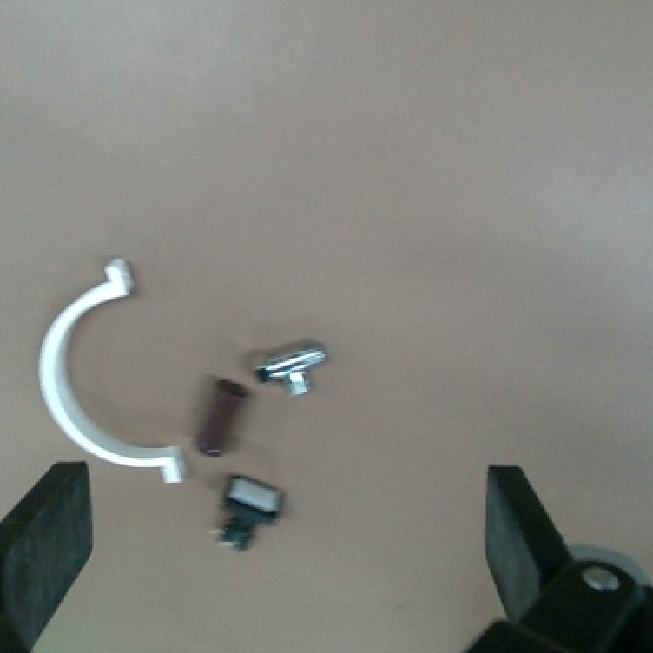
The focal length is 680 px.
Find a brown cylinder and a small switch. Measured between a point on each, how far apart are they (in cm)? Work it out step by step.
Brown cylinder: at (223, 417), depth ~ 57.0 cm
Small switch: at (247, 504), depth ~ 57.9 cm
Offset in the image plane ~ 8.0 cm
Depth offset = 57.9 - 57.0 = 0.9 cm
Distance = sqrt(offset in the image plane**2 + depth offset**2) = sqrt(8.0**2 + 0.9**2) = 8.1 cm
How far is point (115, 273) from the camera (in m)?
0.556
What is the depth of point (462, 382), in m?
0.587
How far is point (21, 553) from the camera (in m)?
0.117
